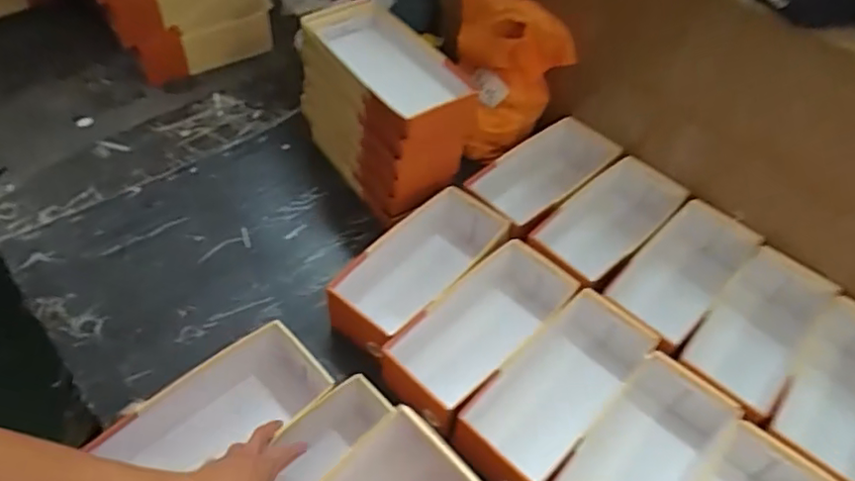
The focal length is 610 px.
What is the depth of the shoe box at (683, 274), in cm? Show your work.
Endpoints: (727, 215), (641, 322)
Physical size ≈ 22.0 cm
Size in the image = √((727 − 641)² + (322 − 215)²) = 137 px
Depth = focal length × physical size / size in the image = 610 × 22.0 / 137 = 98.0 cm
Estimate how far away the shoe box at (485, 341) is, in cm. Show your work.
Endpoints: (540, 253), (403, 402)
Physical size ≈ 29.1 cm
Size in the image = √((540 − 403)² + (402 − 253)²) = 202 px
Depth = focal length × physical size / size in the image = 610 × 29.1 / 202 = 87.9 cm
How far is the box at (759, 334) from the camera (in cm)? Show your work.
Endpoints: (796, 262), (721, 389)
Physical size ≈ 22.6 cm
Size in the image = √((796 − 721)² + (389 − 262)²) = 147 px
Depth = focal length × physical size / size in the image = 610 × 22.6 / 147 = 93.8 cm
